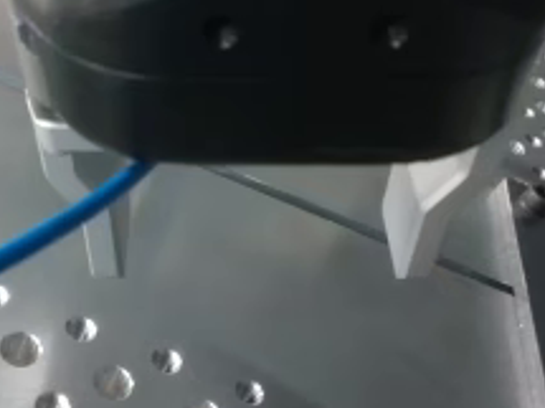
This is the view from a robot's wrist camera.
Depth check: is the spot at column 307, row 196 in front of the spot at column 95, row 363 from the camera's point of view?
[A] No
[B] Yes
A
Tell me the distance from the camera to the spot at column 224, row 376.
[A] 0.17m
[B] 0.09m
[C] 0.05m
A
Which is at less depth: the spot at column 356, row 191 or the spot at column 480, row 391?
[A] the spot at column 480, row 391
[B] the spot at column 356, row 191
A
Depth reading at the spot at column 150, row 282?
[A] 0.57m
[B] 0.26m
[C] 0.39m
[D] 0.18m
D
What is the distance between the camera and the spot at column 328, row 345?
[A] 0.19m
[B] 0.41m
A
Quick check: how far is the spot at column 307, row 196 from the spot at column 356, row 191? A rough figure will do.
0.02m
